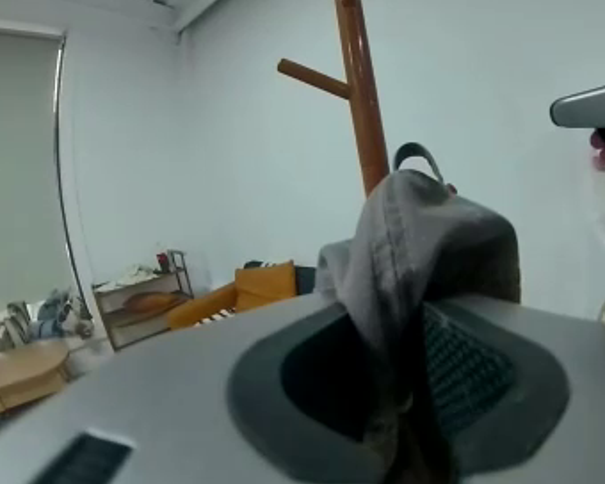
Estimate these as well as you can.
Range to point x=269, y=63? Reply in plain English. The depth at point x=269, y=63 is 1.555 meters.
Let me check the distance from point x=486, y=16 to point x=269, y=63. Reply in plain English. The estimated distance from point x=269, y=63 to point x=486, y=16 is 1.365 meters.
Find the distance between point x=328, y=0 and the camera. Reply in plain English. From where the picture was taken, point x=328, y=0 is about 1.166 meters away.
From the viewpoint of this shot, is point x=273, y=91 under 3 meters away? Yes.
